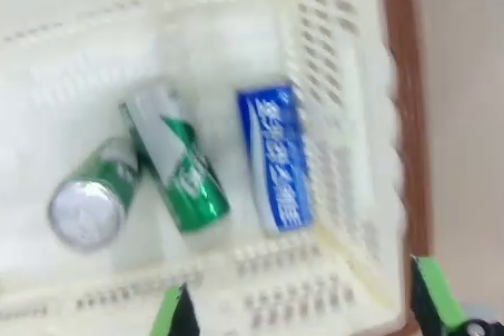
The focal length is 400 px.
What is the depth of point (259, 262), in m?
0.35
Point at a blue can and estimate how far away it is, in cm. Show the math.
Location: (273, 157)
Opposite edges: (264, 87), (291, 230)
Size in the image = sqrt((291 - 264)^2 + (230 - 87)^2) = 146 px
Physical size ≈ 12.6 cm
Distance from the camera = focal length * physical size / size in the image = 400 * 12.6 / 146 = 34.5 cm
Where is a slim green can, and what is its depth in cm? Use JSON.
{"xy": [180, 168], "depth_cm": 31.8}
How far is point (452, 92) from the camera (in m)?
0.43
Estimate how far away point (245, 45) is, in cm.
35.6
